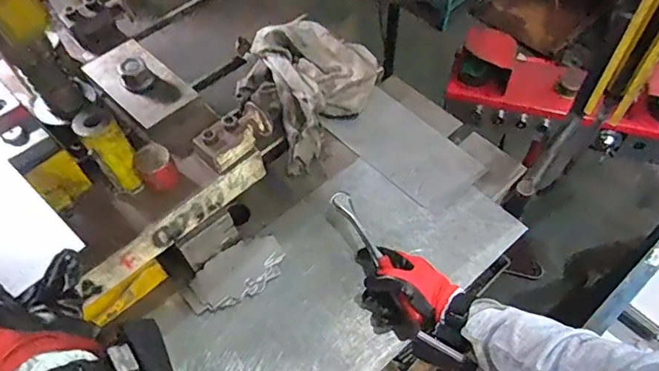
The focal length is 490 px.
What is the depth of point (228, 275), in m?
0.649
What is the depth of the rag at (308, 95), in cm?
79.1
